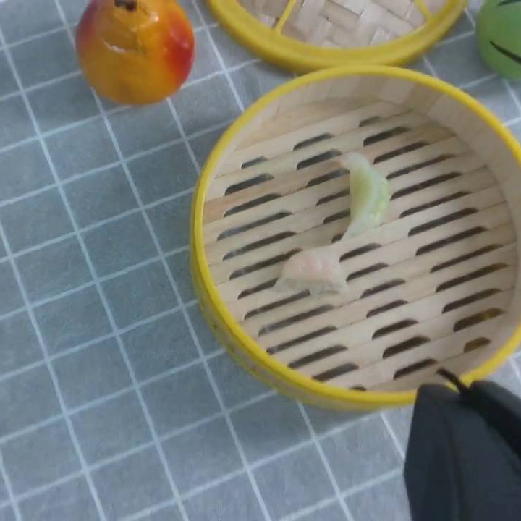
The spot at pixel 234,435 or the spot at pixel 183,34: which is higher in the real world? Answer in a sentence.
It's the spot at pixel 183,34.
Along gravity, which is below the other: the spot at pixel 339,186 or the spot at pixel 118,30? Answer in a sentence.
The spot at pixel 339,186 is lower.
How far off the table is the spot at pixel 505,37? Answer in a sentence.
Its height is 0.050 meters.
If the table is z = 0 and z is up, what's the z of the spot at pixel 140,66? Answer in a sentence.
Its height is 0.060 meters.
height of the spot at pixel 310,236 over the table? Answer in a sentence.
It's 0.032 meters up.
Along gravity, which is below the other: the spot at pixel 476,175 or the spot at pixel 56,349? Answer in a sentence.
It's the spot at pixel 56,349.
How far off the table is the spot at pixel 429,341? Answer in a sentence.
It's 0.032 meters up.
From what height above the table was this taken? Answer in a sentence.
It's 0.438 meters up.
